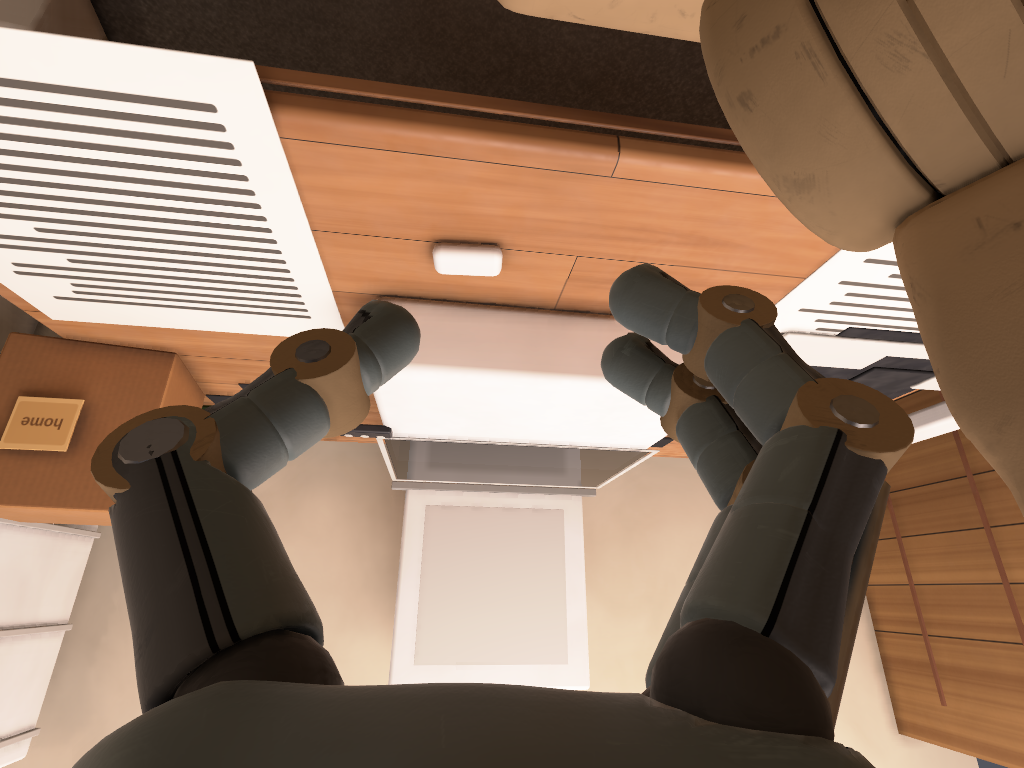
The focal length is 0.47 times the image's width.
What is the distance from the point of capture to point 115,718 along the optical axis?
131.6 centimetres

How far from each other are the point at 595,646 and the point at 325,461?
102.7cm

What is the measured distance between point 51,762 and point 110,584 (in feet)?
1.364

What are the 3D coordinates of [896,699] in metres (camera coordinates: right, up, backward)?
(1.209, -0.992, -1.586)

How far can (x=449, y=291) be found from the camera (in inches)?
29.66

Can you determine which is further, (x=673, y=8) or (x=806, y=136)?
(x=673, y=8)

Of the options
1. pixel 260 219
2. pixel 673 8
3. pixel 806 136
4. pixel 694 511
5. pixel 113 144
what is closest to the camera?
pixel 806 136

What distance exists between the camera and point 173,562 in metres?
0.061

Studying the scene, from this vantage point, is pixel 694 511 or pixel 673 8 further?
pixel 694 511

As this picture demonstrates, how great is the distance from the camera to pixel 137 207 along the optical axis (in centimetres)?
59.0

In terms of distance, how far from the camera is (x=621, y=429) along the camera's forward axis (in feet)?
3.106

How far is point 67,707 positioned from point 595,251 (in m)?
1.747

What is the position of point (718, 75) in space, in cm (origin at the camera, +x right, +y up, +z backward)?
(4.8, 7.2, -11.8)

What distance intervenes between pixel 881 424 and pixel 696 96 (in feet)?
4.790

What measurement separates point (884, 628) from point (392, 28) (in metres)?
2.232

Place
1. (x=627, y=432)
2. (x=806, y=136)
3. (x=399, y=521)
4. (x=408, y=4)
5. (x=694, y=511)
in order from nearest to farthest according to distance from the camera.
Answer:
(x=806, y=136) → (x=627, y=432) → (x=408, y=4) → (x=399, y=521) → (x=694, y=511)

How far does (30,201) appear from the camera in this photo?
1.911ft

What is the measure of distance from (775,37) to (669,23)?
203 millimetres

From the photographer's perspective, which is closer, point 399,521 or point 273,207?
point 273,207

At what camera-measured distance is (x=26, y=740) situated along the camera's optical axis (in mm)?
1151

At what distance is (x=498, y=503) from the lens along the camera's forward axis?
1.458 m

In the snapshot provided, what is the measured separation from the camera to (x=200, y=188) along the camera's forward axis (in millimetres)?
561

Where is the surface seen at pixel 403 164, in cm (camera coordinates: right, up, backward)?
(-11.4, 23.1, -53.0)
